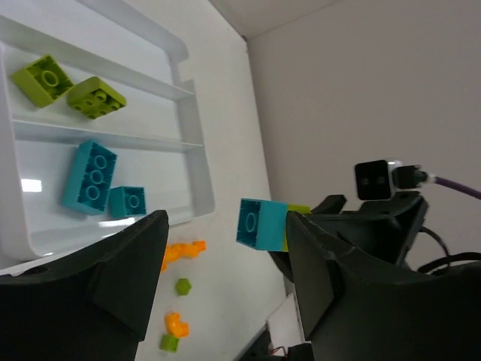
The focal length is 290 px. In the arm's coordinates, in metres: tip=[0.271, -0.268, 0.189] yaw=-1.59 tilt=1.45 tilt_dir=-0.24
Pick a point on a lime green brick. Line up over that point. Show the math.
Lime green brick: at (42, 80)
Spot straight below the gripper: (27, 253)
Offset right in the picture ≈ -0.040 m (measured in the arm's xy plane; from this camera angle, the point appears right of the landing spot)
Offset up in the picture ≈ 0.133 m
Picture right, in the arm's axes = (cos(yaw), sin(yaw)) = (cos(-1.59), sin(-1.59)) = (-0.019, -1.000)
Picture up, in the arm's axes = (-sin(yaw), cos(yaw)) = (1.000, -0.019)
Move = offset right × picture right + offset up × picture up = -0.040 × (-0.019, -1.000) + 0.133 × (1.000, -0.019) = (0.134, 0.037) m
New position = tip + move = (0.271, -0.268) + (0.134, 0.037) = (0.405, -0.231) m
Distance to move = √(0.134² + 0.037²) = 0.139 m
Already lined up (within 0.02 m)? 0.139 ≥ 0.02, so no
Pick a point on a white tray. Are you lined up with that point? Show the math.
White tray: at (158, 127)
Spot straight below the gripper: (27, 253)
Offset right in the picture ≈ 0.115 m
Offset up in the picture ≈ 0.192 m
Picture right, in the arm's axes = (cos(yaw), sin(yaw)) = (cos(-1.59), sin(-1.59)) = (-0.019, -1.000)
Picture up, in the arm's axes = (-sin(yaw), cos(yaw)) = (1.000, -0.019)
Move = offset right × picture right + offset up × picture up = 0.115 × (-0.019, -1.000) + 0.192 × (1.000, -0.019) = (0.190, -0.119) m
New position = tip + move = (0.271, -0.268) + (0.190, -0.119) = (0.461, -0.387) m
Distance to move = √(0.190² + (-0.119)²) = 0.224 m
Lined up (within 0.02 m)? 0.224 ≥ 0.02, so no
